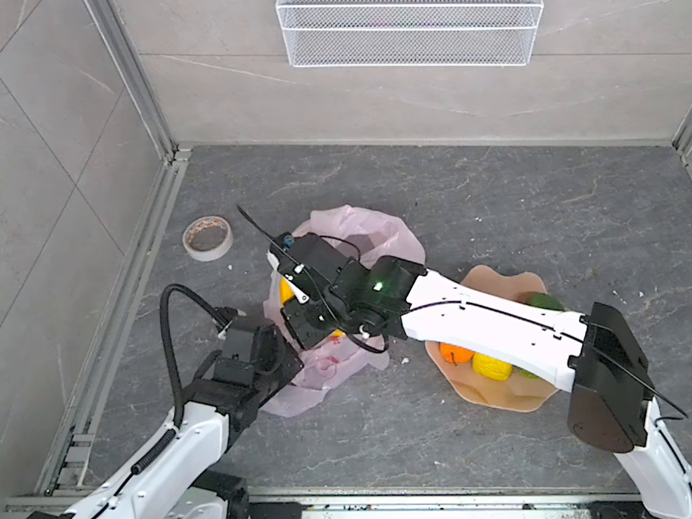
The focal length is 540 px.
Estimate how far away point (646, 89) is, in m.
1.156
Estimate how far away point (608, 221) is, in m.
1.098
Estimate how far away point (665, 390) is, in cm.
88.5
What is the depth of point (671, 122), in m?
1.228
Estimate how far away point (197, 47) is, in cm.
106.9
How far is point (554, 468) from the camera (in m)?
0.809
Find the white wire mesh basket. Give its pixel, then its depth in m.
(333, 24), 0.898 m
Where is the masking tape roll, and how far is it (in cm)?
(197, 222), 107.3 cm
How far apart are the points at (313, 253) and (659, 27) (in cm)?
82.5
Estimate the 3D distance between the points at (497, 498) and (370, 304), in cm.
42.7
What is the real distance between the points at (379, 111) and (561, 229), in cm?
46.0
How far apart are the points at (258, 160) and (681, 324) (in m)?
0.904
